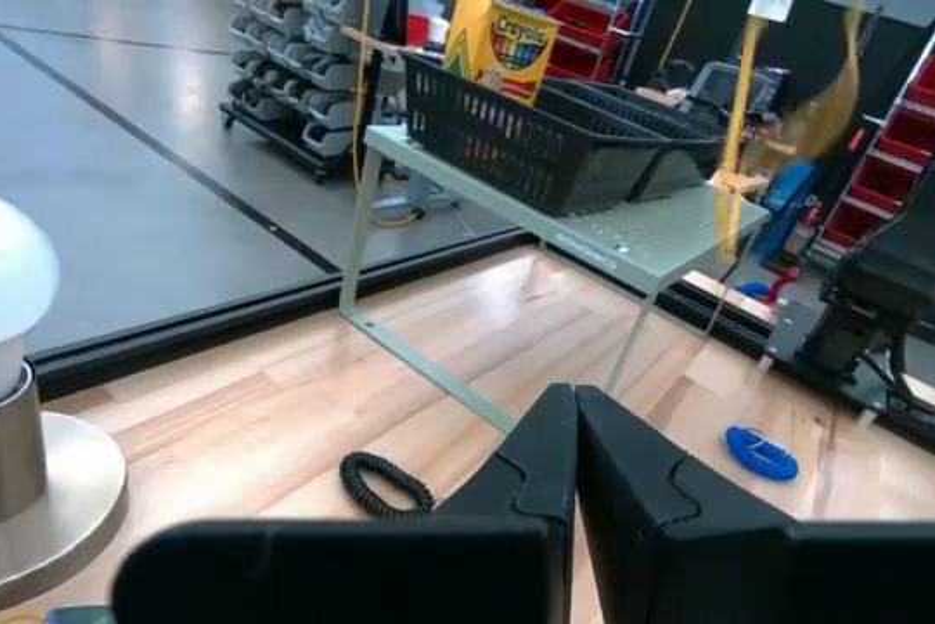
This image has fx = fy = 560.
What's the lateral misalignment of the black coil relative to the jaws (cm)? left 10.5 cm
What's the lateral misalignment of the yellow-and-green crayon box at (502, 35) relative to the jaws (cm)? left 2.4 cm
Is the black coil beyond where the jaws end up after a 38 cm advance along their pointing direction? no
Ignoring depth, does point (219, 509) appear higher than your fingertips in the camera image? no
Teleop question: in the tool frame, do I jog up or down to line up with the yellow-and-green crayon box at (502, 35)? up
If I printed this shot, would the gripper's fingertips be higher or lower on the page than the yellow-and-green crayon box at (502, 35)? lower
